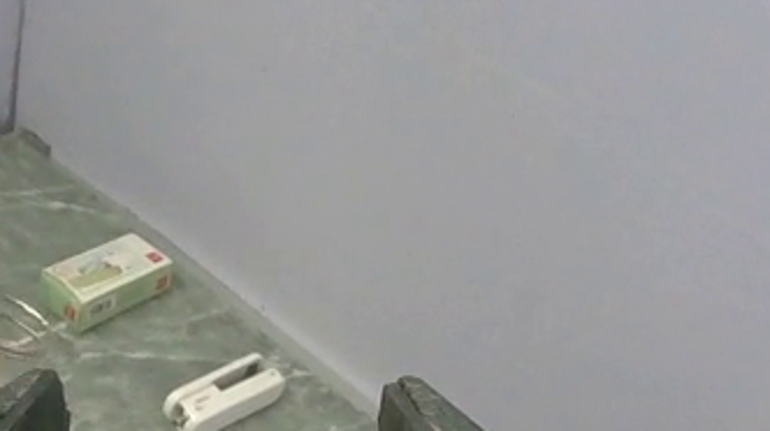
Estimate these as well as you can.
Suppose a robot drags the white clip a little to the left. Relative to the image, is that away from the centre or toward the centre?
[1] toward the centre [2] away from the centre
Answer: 2
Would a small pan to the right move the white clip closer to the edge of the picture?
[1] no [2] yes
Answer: 2
